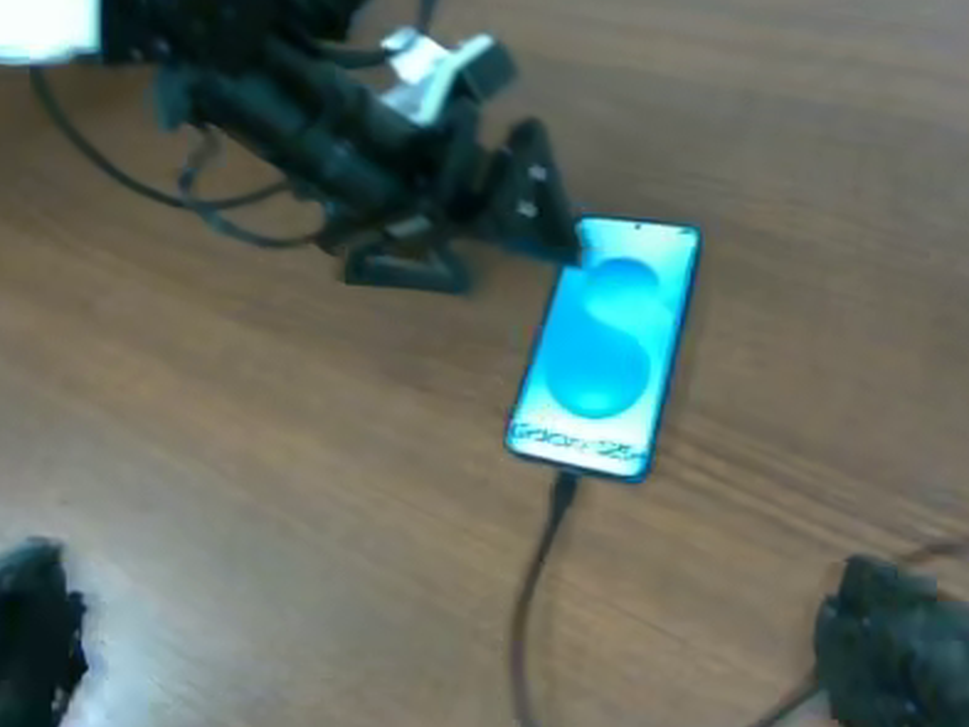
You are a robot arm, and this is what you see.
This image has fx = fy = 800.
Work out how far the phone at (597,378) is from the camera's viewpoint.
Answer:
43.4cm
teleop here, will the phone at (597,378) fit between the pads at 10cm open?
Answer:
yes
